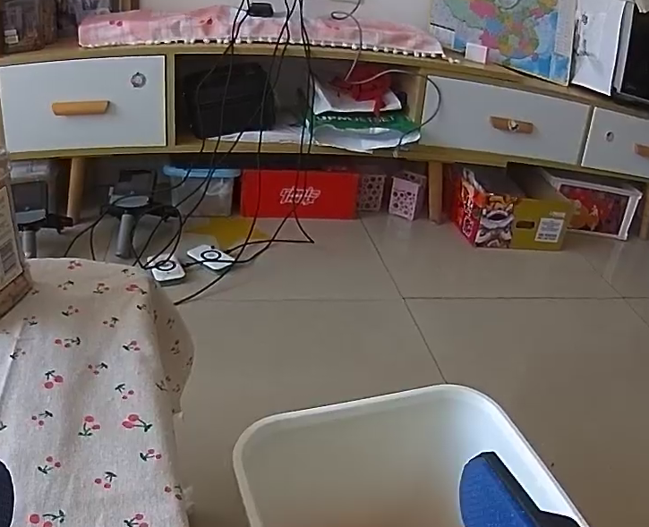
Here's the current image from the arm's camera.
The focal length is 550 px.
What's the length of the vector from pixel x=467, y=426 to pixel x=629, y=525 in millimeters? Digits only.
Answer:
427
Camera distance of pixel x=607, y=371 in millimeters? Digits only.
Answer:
930
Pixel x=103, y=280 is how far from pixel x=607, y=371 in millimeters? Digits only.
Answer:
893
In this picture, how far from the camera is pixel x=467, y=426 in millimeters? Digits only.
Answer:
440
